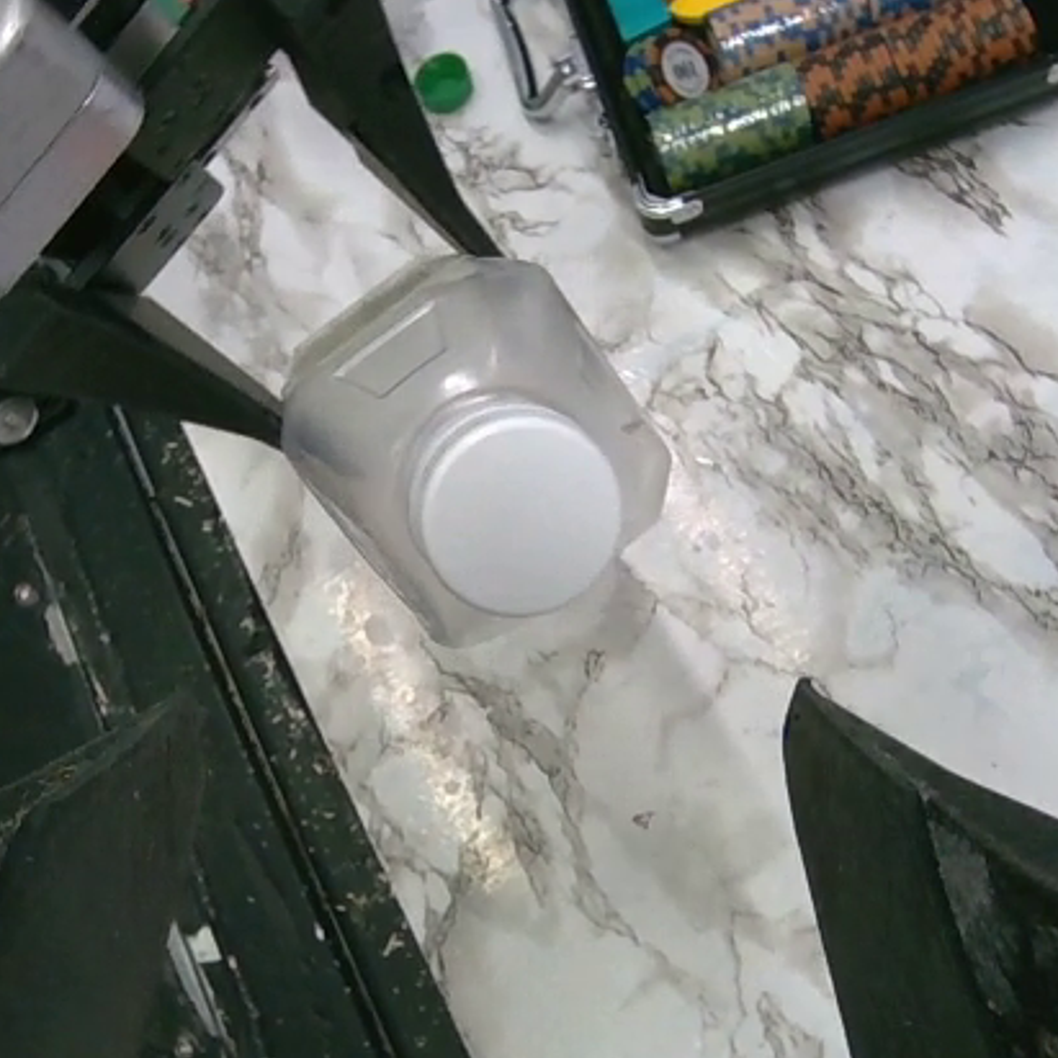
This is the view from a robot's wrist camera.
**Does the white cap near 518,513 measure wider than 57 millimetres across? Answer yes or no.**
no

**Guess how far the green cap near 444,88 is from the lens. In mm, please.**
533 millimetres

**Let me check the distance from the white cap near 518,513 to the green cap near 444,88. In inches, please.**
17 inches

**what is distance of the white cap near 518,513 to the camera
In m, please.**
0.19 metres

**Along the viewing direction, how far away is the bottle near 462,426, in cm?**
19 centimetres

